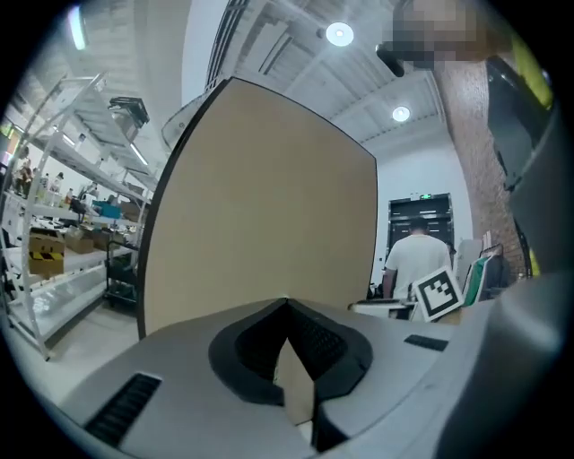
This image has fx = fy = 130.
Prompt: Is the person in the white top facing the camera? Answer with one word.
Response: No

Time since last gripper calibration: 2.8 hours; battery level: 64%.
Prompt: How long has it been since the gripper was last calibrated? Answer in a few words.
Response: 2.8 hours

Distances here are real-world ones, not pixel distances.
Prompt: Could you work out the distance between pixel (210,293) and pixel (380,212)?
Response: Best guess: 4797 mm.

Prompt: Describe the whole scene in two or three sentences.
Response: A large tan panel with a dark edge stands in front of a grey gripper in a bright indoor space with a high white ceiling. White metal shelves holding boxes and other items are on the left. On the right, a person in a white top stands with their back to the camera near a black-and-white square marker, and part of another person is close to the camera.

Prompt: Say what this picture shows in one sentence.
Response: A wide-angle view from a gripper shows a large tan panel in a workshop-like room, with storage shelves on the left and people on the right.

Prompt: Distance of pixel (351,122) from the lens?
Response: Approximately 3771 mm.

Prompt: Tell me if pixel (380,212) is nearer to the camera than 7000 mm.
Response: Yes

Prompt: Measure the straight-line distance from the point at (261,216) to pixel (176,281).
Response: Approximately 309 mm.

